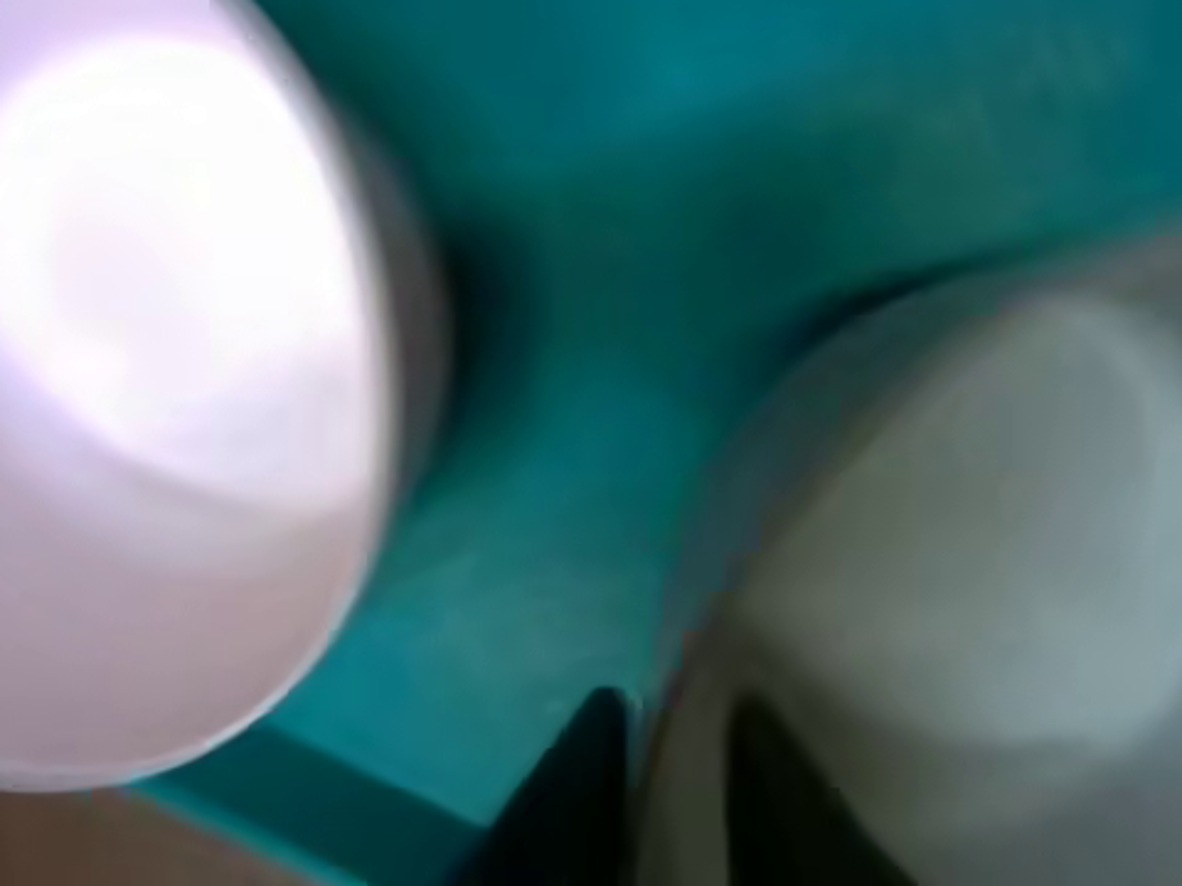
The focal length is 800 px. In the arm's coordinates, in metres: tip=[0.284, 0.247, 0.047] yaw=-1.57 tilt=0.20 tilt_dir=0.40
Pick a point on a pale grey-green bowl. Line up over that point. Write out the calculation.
Pale grey-green bowl: pixel (1005, 542)
Spot straight below the gripper: (698, 568)
Offset right in the image ≈ 0.050 m
Offset up in the image ≈ 0.010 m
Image right, in the arm's axes = (cos(yaw), sin(yaw)) = (cos(-1.57), sin(-1.57)) = (0.001, -1.000)
Image up, in the arm's axes = (-sin(yaw), cos(yaw)) = (1.000, 0.001)
Move = offset right * image right + offset up * image up = 0.050 * (0.001, -1.000) + 0.010 * (1.000, 0.001) = (0.010, -0.050) m
Goal = tip + move = (0.284, 0.247) + (0.010, -0.050) = (0.294, 0.197) m
Distance to move = sqrt(0.010^2 + (-0.050)^2) = 0.051 m
Lined up before moving (within 0.02 m)? 0.051 >= 0.02, so no
